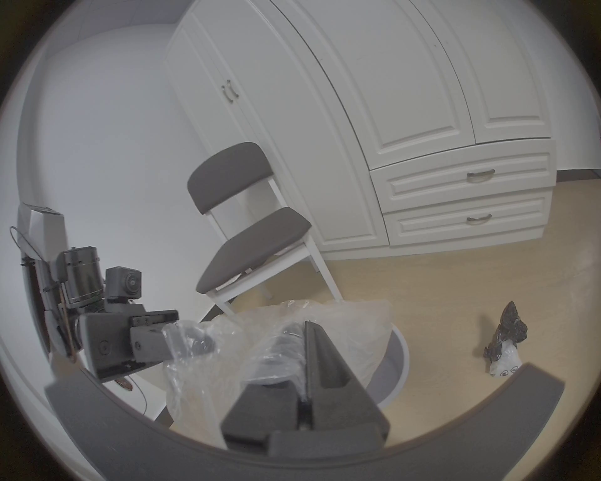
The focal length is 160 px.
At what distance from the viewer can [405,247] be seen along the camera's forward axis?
683 mm

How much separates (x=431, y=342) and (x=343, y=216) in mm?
602

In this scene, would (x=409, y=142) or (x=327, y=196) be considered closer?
(x=409, y=142)

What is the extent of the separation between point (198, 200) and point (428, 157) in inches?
36.18

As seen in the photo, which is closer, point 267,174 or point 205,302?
point 267,174

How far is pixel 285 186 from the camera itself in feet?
2.54

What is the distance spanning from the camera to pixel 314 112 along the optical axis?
0.50 metres

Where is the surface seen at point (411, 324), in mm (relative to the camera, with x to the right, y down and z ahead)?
(379, 284, 452)

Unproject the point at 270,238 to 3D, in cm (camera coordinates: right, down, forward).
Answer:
(-8.6, -0.9, 45.9)

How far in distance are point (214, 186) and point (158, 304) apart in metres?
0.75

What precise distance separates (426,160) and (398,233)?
326 mm

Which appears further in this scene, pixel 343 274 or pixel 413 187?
pixel 343 274

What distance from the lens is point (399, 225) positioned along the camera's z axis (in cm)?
62.6

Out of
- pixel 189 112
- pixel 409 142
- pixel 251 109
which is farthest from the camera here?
pixel 189 112

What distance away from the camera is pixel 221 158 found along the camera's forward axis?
0.62 m

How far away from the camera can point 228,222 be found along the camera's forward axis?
1157mm

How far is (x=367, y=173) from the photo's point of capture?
0.56 m

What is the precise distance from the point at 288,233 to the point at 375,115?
1.589 feet

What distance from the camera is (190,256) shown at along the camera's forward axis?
0.91 m

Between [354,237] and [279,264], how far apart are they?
0.47 metres

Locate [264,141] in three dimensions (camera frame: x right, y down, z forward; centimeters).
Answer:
(-16.6, -45.5, 66.4)

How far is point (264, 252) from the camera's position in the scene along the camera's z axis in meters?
0.41

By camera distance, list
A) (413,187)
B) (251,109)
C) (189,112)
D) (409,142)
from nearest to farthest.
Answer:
(409,142)
(413,187)
(251,109)
(189,112)
